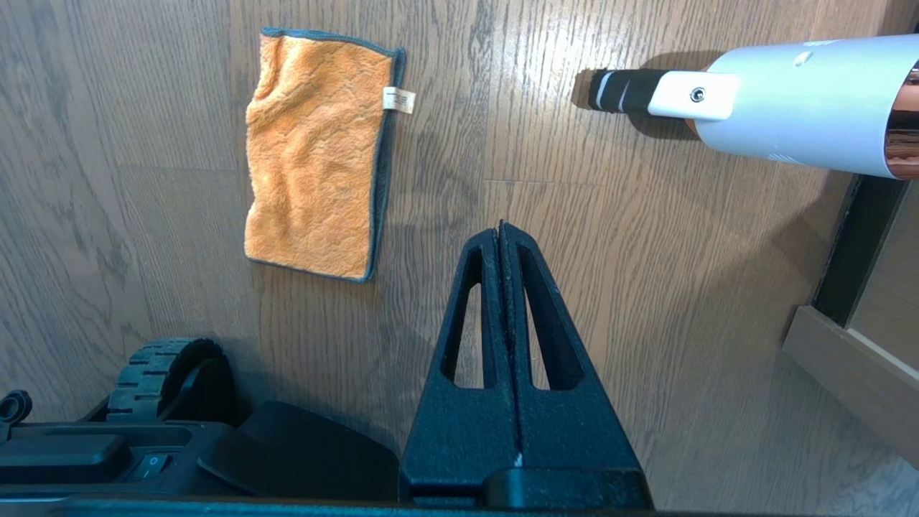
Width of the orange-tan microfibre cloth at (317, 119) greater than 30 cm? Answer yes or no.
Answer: No
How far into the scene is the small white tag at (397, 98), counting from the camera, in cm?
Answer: 43.5 cm
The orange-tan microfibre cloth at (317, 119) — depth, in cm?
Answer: 44.4 cm
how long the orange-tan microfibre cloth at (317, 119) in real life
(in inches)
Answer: 9.3 in
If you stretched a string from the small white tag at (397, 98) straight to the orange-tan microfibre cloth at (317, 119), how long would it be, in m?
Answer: 0.080 m
